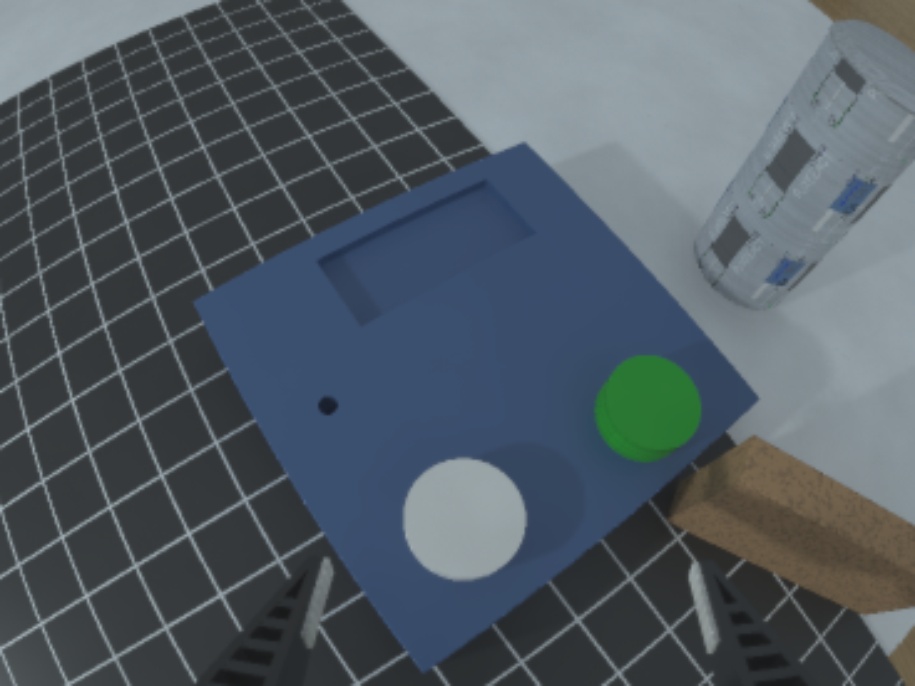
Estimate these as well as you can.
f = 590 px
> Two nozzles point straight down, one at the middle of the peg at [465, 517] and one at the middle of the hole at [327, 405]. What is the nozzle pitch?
0.057 meters
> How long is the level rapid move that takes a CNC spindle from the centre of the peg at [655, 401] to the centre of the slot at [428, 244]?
0.100 meters
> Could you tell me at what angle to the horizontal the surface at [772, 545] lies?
90°
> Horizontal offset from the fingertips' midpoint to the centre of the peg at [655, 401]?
0.081 meters
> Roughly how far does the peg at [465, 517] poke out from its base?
0.009 meters
